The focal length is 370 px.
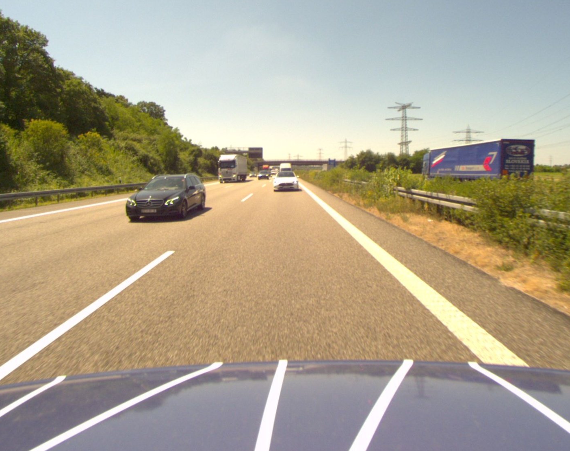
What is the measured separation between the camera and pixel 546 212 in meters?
5.94

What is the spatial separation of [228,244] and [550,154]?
86.3 feet

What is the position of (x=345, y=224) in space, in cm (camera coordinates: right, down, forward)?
(176, -8, 1090)

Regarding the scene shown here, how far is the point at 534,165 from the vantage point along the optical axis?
25.3m

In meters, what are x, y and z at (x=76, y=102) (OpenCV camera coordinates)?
(-25.08, -14.81, 42.79)

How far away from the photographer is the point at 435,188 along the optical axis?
10392 millimetres

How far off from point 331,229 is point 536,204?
16.0 feet

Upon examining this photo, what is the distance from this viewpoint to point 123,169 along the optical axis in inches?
1548

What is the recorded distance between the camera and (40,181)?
82.7 feet

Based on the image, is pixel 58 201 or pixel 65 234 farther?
pixel 58 201

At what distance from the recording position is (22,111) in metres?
36.1

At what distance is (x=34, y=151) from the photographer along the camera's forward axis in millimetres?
28244

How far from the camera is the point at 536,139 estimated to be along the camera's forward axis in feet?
82.0

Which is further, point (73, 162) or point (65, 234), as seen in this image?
point (73, 162)

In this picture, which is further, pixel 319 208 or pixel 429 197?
pixel 319 208

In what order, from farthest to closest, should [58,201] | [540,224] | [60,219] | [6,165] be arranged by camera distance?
[6,165], [58,201], [60,219], [540,224]

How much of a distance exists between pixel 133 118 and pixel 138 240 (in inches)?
2561

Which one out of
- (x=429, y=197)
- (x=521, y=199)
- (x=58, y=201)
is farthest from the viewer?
(x=58, y=201)

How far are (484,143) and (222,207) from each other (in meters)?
23.7

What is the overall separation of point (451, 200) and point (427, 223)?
1.43 metres

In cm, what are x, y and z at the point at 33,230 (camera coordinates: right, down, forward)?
(-770, 11, 1142)

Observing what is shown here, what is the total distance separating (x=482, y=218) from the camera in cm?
771

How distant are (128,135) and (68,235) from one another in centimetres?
5060
